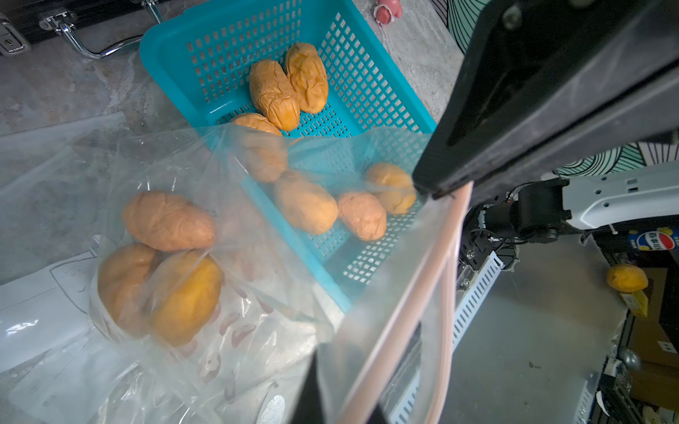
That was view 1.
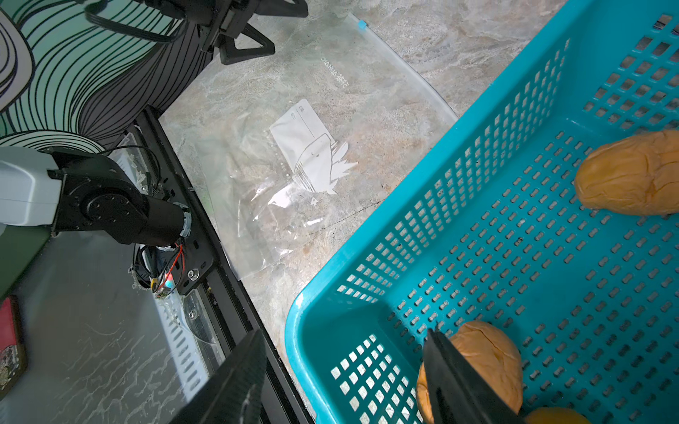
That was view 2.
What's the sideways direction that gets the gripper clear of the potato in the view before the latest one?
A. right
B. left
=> A.
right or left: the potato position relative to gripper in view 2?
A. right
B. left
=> A.
